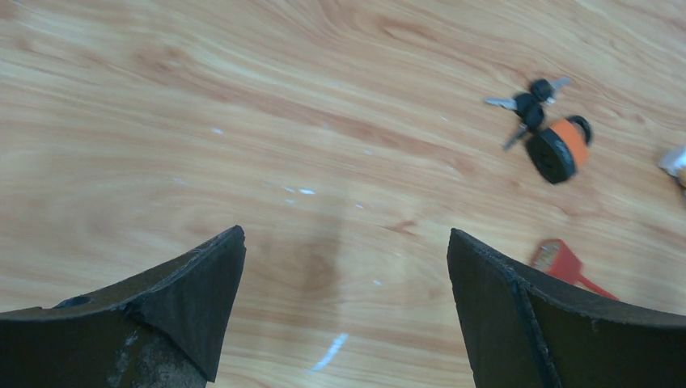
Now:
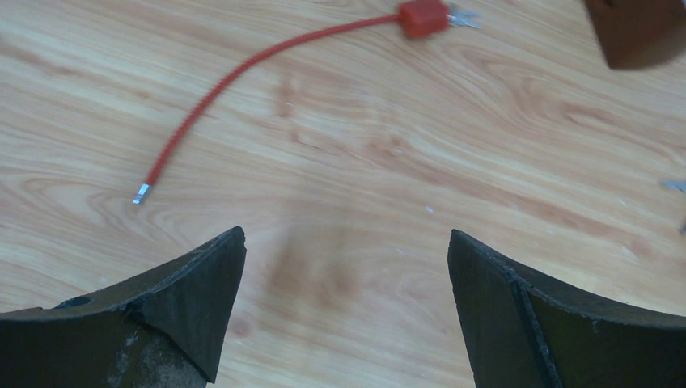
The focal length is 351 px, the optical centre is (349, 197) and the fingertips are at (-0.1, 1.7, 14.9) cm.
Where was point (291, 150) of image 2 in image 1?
[22, 62]
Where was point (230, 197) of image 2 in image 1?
out of view
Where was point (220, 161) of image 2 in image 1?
out of view
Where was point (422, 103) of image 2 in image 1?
[207, 10]
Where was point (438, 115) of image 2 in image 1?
[228, 24]
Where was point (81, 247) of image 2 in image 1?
out of view
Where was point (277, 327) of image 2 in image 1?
out of view
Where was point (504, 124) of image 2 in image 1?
[311, 37]
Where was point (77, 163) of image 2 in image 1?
out of view
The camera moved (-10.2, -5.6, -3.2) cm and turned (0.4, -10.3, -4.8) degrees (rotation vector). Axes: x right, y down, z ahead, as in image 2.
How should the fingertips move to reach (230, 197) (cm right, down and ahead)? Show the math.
Match in image 1: out of view, so can't triangulate
Estimated depth ≈ 25.1 cm
Right of the camera = (x - centre x) · depth / focal length = (230 - 349) · 25.1 / 351 = -8.5 cm
Down from the camera = (y - centre y) · depth / focal length = (197 - 197) · 25.1 / 351 = 0.0 cm
Offset = (right, down, depth) - fingertips = (-8.5, 0.0, 25.1) - (-0.1, 1.7, 14.9) = (-8.4, -1.7, 10.2) cm
Is that point where the fingertips would close? no
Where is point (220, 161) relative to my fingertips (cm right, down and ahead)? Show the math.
Match in image 1: out of view, so can't triangulate
Estimated depth ≈ 25.4 cm
Right of the camera = (x - centre x) · depth / focal length = (220 - 349) · 25.4 / 351 = -9.3 cm
Down from the camera = (y - centre y) · depth / focal length = (161 - 197) · 25.4 / 351 = -2.6 cm
Offset = (right, down, depth) - fingertips = (-9.3, -2.6, 25.4) - (-0.1, 1.7, 14.9) = (-9.2, -4.3, 10.5) cm
Is that point where the fingertips would close? no
